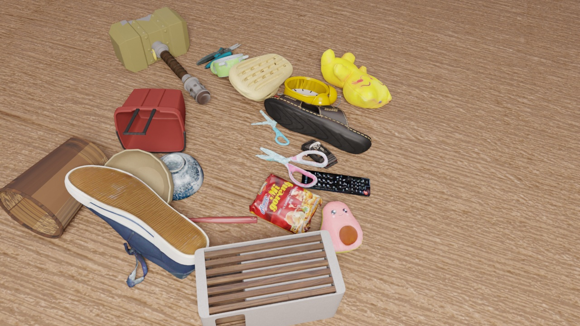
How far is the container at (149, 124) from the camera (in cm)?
90.6
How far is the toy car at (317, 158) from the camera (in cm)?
94.1
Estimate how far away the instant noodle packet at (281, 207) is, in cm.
85.9
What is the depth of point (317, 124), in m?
0.925
